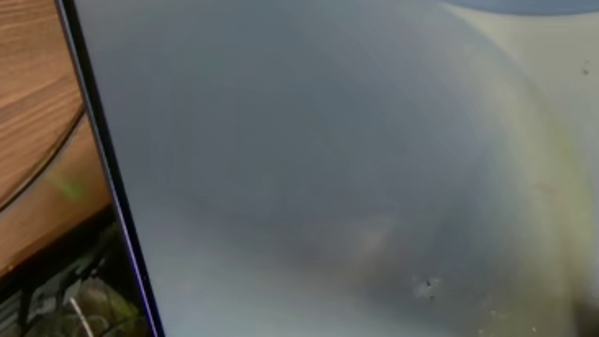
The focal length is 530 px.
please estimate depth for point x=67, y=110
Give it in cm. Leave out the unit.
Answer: 38.5
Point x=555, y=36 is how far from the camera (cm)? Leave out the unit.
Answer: 5.8
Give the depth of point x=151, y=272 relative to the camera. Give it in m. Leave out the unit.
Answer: 0.082
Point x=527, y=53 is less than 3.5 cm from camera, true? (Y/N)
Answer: N
